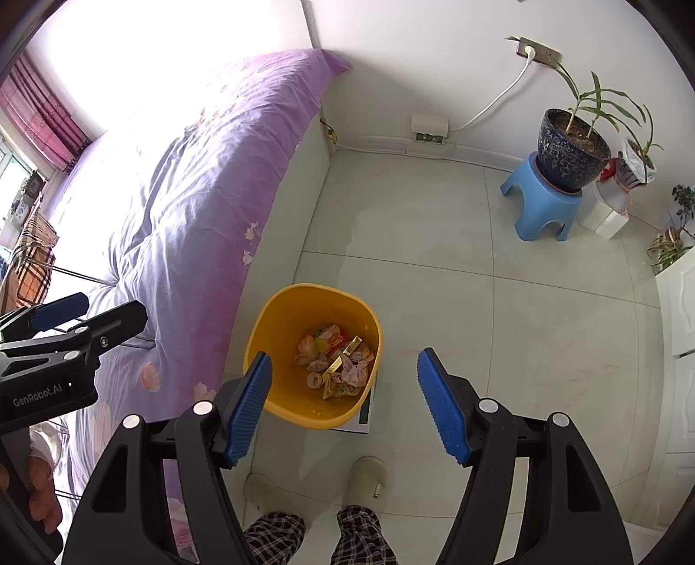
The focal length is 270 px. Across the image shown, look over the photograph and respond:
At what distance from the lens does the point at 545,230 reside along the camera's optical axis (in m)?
0.809

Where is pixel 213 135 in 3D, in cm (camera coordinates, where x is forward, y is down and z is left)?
(49.3, -34.9, 31.1)

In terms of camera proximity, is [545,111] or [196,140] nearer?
[196,140]

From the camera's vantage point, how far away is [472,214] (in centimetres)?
87.4

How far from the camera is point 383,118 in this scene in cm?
88.9

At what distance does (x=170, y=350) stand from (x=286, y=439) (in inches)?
19.68

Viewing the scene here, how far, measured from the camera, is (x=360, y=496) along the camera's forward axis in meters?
0.537

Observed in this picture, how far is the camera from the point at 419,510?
54.8 centimetres

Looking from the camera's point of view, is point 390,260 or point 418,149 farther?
point 418,149

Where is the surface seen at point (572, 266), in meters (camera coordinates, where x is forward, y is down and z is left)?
(0.740, -0.075, -0.850)

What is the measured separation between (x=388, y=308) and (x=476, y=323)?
0.275 metres

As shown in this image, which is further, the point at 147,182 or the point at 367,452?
the point at 367,452

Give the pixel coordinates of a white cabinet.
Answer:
(682, 326)

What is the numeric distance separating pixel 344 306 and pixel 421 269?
1.438 ft

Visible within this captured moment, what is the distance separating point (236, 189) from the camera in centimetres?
44.6

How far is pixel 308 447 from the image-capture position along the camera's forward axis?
0.667m

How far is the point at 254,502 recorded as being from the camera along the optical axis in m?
0.568

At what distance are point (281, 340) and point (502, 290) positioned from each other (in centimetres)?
68.1
